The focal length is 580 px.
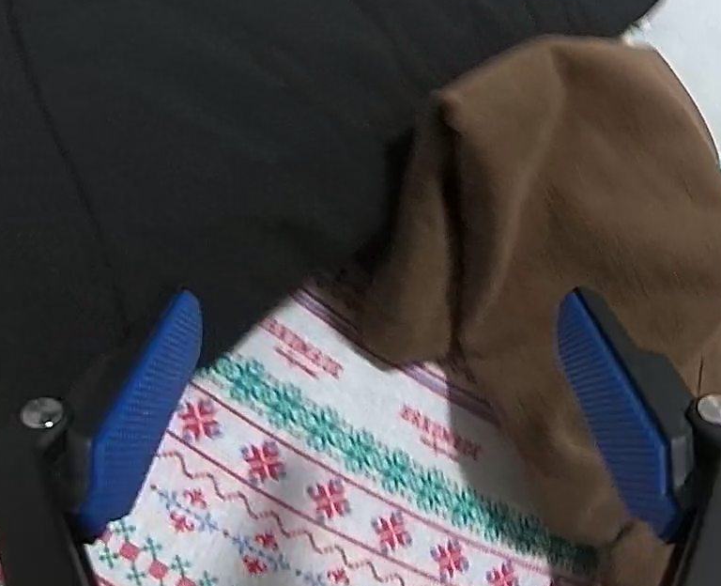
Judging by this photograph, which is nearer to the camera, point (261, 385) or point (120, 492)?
point (120, 492)

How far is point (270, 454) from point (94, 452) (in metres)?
0.131

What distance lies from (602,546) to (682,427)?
169 millimetres

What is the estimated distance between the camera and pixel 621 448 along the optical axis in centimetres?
8.6

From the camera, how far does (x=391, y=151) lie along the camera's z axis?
0.580ft

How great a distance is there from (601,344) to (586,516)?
14.2cm

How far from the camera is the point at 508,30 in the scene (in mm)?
214

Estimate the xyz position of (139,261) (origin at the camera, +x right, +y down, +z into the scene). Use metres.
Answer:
(-0.050, -0.005, 0.125)

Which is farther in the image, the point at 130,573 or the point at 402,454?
the point at 402,454

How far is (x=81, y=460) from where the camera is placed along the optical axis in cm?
7.3

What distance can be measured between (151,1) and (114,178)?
0.194 ft

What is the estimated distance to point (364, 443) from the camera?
0.214 m

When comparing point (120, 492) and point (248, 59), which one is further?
point (248, 59)

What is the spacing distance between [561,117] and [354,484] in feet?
0.500

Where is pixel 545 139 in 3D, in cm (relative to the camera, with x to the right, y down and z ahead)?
(6.5, -5.2, 18.9)

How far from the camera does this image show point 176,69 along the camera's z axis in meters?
0.138

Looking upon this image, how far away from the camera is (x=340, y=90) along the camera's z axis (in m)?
0.163

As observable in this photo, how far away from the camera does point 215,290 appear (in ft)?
0.470

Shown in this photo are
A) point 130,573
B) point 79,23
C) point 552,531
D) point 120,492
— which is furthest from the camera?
point 552,531

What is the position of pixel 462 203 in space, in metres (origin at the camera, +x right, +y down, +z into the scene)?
(0.034, -0.029, 0.190)

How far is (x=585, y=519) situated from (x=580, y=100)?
16.2cm

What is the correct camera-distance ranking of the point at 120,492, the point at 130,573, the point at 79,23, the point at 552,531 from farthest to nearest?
the point at 552,531
the point at 130,573
the point at 79,23
the point at 120,492

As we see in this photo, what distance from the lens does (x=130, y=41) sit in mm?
135
